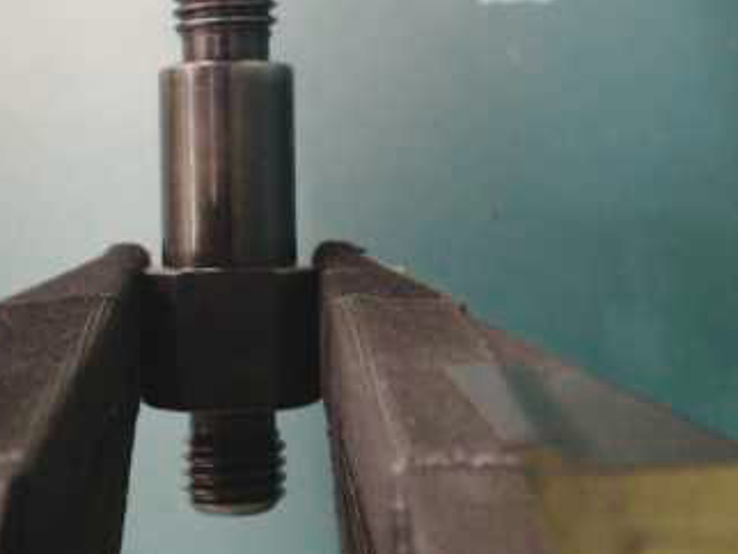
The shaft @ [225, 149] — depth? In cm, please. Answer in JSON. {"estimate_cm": 16}
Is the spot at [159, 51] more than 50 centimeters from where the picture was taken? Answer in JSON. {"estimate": false}
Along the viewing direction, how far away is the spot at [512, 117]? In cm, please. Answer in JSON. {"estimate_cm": 21}
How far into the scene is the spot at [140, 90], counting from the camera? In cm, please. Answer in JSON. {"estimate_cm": 22}
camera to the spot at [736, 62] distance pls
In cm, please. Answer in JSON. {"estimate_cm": 20}
